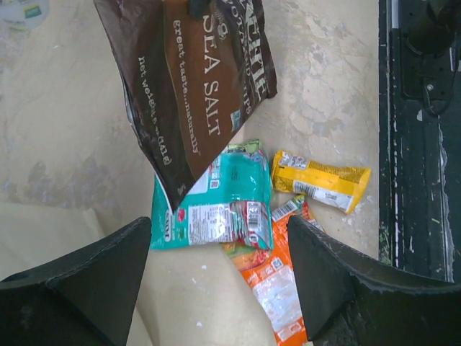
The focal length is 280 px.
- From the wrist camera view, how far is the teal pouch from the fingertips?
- The gap between the jaw tips and the teal pouch is about 20.9 cm.
